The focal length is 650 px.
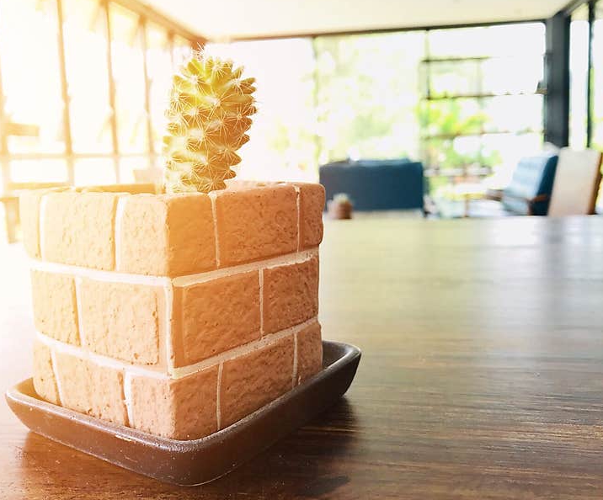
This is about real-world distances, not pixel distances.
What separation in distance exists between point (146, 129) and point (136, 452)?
9.20 m

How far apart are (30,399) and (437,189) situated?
32.7 feet

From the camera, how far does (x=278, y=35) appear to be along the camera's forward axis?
33.4ft

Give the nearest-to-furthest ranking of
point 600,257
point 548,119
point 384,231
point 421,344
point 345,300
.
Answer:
point 421,344
point 345,300
point 600,257
point 384,231
point 548,119

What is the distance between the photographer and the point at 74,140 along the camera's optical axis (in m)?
7.22

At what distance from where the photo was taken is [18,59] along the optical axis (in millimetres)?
6259

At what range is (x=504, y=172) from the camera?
32.3 feet

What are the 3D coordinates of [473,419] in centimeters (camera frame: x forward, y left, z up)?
(40, -11, -10)

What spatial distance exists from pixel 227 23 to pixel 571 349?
9.52 meters

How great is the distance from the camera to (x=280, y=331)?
0.38 m

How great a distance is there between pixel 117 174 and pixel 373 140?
166 inches

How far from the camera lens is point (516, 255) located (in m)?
1.15

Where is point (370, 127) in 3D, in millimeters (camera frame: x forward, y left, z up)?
(10386, -1085, 1936)

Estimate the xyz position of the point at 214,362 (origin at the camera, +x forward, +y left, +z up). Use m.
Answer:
(0.34, 0.05, -0.06)

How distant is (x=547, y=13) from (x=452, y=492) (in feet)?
33.6

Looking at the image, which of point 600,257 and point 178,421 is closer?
point 178,421

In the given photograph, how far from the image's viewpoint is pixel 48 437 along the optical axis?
38 cm

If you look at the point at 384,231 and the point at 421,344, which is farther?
the point at 384,231

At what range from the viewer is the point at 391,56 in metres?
10.2

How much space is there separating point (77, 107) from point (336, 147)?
440 cm

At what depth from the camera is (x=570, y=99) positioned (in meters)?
9.28

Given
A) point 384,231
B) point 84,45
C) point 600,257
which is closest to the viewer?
point 600,257
